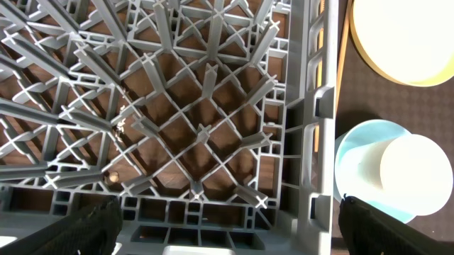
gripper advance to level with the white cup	10.1 cm
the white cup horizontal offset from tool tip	right by 15.8 cm
